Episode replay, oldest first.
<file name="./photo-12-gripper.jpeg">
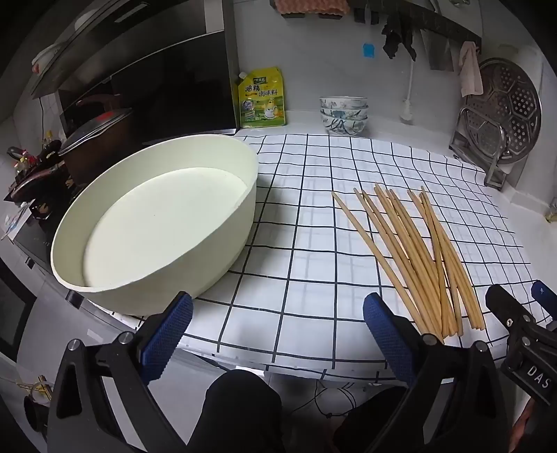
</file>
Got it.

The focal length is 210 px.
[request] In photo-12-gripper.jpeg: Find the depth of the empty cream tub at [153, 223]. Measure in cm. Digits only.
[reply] 24.2
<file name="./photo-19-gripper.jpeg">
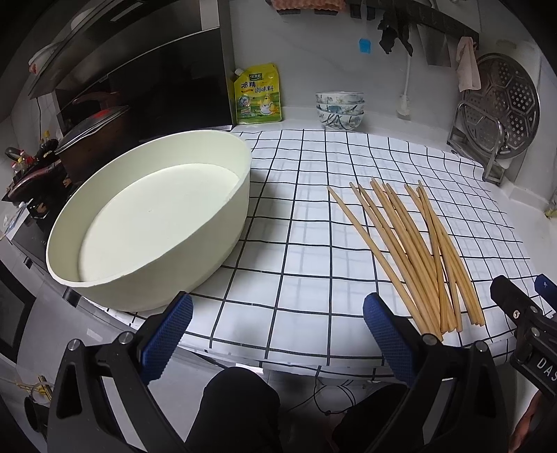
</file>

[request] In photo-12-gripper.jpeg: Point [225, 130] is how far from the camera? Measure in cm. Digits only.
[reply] 52.8
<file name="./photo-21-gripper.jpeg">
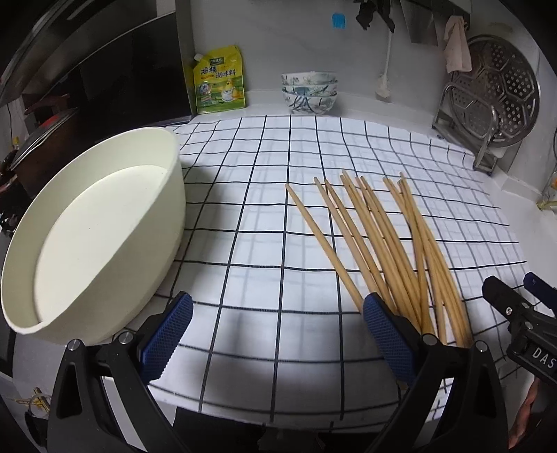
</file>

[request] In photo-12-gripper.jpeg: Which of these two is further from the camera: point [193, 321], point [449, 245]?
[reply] point [449, 245]
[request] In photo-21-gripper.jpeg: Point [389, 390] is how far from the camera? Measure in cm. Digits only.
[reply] 10.9
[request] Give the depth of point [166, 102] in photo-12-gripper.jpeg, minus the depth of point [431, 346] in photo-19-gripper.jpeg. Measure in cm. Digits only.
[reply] 41.2
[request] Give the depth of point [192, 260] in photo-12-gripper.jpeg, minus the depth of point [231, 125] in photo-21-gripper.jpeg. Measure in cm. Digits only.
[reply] -21.5
